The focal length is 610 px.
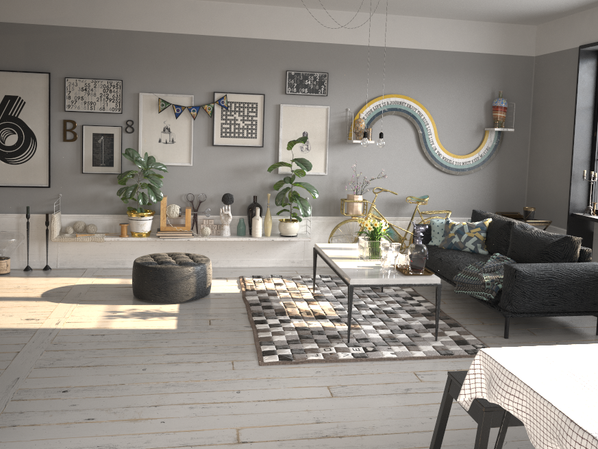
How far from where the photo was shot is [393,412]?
11.6 ft

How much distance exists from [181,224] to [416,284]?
10.5 feet

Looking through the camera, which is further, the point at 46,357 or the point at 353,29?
the point at 353,29

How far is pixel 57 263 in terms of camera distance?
6789 mm

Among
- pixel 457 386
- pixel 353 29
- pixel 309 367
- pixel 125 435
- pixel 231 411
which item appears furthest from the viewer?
pixel 353 29

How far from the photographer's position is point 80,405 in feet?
11.6

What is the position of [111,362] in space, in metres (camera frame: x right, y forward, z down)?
(-1.25, 4.17, 0.91)

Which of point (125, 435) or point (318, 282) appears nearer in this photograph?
point (125, 435)

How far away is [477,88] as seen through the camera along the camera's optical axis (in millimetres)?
7262

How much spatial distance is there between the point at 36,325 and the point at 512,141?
5672 millimetres

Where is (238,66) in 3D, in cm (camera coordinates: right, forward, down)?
(-69, 677, -178)

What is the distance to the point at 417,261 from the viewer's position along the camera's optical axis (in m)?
4.69

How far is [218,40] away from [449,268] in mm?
3528

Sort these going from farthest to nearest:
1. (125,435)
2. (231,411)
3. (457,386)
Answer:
(231,411) > (125,435) > (457,386)

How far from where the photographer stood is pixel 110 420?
337cm

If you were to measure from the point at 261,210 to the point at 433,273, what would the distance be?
271 cm

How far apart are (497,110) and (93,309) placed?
5011mm

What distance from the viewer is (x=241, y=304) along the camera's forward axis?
561 centimetres

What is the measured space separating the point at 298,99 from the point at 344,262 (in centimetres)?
258

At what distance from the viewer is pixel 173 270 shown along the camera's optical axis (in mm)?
5478

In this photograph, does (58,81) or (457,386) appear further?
(58,81)

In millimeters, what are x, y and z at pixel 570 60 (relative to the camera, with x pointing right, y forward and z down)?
(3048, 6590, -1830)

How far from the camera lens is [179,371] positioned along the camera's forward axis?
4052mm
